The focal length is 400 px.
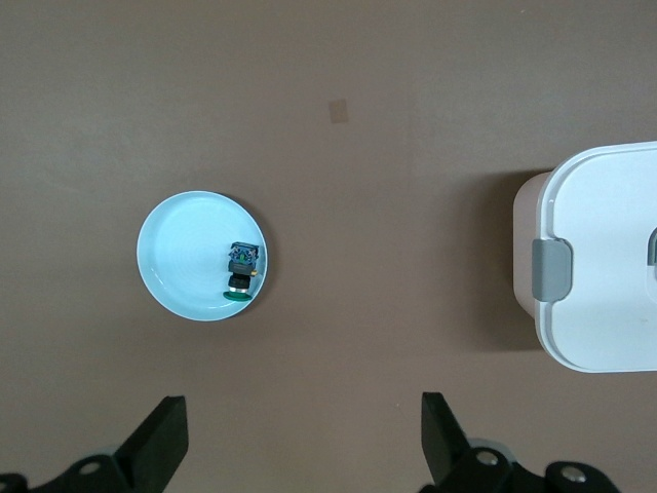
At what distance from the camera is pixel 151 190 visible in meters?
0.562

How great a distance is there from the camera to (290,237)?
564 millimetres

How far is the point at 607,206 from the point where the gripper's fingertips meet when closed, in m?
0.373

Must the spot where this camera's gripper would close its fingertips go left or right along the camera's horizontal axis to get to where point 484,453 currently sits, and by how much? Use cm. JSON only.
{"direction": "right", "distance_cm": 5.1}

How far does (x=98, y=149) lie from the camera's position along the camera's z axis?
55.6cm

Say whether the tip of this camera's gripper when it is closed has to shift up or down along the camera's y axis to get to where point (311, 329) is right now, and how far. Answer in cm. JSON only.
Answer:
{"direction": "down", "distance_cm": 5.2}

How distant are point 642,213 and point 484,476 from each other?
0.404 metres

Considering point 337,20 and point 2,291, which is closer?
point 337,20

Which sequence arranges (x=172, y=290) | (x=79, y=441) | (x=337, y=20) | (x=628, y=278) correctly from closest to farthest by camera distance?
(x=628, y=278), (x=337, y=20), (x=172, y=290), (x=79, y=441)

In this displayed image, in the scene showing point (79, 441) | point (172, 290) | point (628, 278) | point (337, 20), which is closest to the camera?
point (628, 278)

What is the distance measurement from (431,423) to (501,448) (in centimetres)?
57.5

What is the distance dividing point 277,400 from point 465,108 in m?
0.498

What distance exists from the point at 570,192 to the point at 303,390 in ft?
1.447

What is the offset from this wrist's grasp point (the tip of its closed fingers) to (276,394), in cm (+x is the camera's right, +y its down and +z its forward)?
(-7.3, 15.7, 44.0)

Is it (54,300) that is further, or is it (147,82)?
(54,300)

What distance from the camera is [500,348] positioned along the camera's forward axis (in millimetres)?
577

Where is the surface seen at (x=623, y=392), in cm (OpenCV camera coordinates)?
(42.9, 20.8, 57.9)

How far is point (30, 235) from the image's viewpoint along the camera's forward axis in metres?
0.580

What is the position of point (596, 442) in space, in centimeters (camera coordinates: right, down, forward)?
(39.9, 28.7, 59.3)

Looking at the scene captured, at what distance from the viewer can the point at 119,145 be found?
553 millimetres

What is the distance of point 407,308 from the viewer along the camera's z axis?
0.573m

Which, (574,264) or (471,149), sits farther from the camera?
(471,149)

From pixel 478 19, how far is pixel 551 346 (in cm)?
41.2

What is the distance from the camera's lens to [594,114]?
520 mm

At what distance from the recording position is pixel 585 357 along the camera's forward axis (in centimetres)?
41.3

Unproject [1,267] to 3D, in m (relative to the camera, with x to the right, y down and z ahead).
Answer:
(-0.493, 0.025, 0.589)

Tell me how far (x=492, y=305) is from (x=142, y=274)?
0.500m
